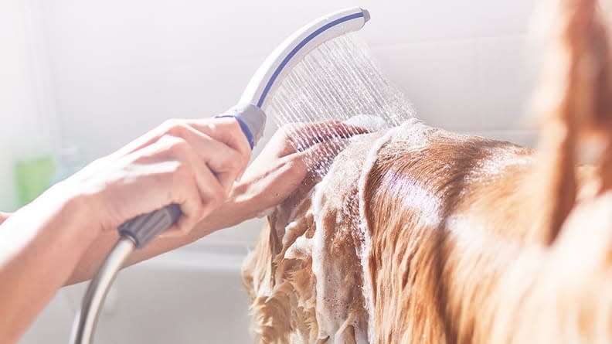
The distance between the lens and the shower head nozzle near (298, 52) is 27.9 in.
